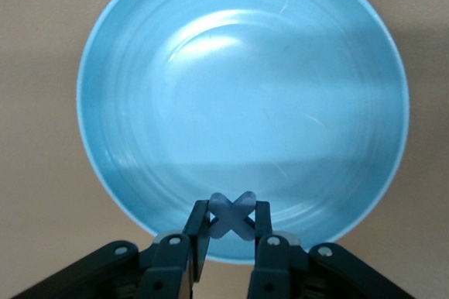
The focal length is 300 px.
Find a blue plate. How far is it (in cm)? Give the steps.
Pixel: (240, 70)
Edges: (78, 78), (408, 106)
Size in pixels = √((408 - 78)² + (106 - 78)²) = 331 px
True size ≈ 19.3 cm
Depth = focal length · true size / size in pixels = 300 · 19.3 / 331 = 17.5 cm
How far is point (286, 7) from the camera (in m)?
0.176
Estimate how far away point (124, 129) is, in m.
0.205
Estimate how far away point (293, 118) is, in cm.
19.7
